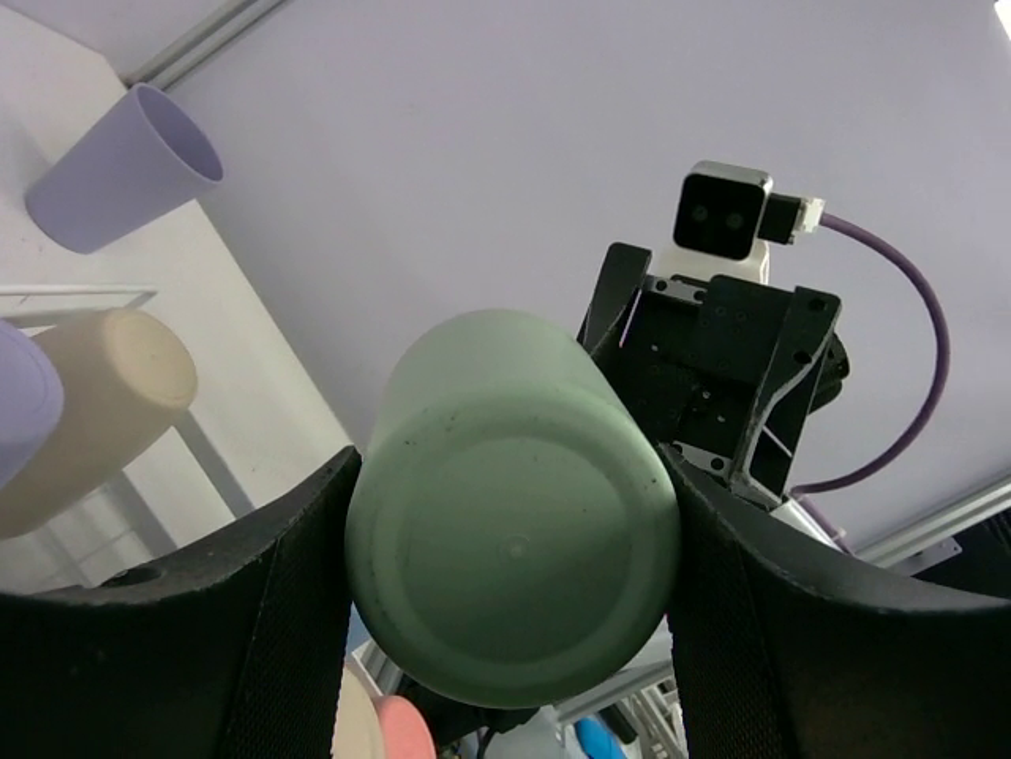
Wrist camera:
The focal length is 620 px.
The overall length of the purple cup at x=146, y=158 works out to 14.3 centimetres.
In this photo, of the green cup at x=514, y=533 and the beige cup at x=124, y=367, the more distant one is the beige cup.
